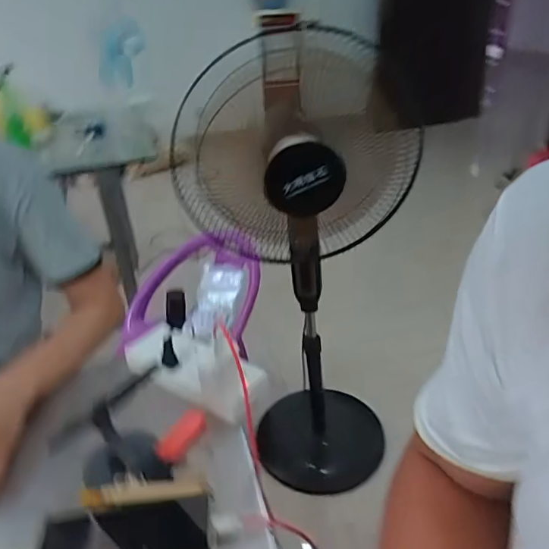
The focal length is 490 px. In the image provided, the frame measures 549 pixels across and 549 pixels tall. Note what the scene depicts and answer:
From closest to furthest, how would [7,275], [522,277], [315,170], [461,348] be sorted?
[522,277]
[461,348]
[7,275]
[315,170]

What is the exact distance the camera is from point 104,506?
0.490 meters

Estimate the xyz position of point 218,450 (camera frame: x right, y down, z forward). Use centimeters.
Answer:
(-6.0, 19.0, 53.2)

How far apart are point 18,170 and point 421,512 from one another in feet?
2.061

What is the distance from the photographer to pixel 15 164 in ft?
2.146

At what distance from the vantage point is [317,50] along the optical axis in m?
0.763

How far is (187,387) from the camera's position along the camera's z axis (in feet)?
1.981

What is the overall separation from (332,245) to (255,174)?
22.2 cm

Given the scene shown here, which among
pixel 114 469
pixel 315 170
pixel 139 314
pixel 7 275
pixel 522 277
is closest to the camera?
pixel 522 277

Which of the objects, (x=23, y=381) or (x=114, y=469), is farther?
(x=23, y=381)

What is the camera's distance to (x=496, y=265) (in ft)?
0.921

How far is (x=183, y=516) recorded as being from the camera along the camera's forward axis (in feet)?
1.864

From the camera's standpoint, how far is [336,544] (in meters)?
1.207

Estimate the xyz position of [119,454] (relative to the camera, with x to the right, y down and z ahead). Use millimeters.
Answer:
(-169, 196, 535)

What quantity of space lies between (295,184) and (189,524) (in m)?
0.513

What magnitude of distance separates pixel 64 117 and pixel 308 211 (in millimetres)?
1586

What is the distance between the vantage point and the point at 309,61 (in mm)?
798

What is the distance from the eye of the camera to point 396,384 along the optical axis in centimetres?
186.4

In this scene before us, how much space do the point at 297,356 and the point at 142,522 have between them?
1.071 metres

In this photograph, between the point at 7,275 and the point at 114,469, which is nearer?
the point at 114,469

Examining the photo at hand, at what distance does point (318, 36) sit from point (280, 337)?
3.225ft

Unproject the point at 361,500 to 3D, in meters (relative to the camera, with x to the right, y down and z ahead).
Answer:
(0.230, 0.599, 1.304)

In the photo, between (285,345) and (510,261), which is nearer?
(510,261)
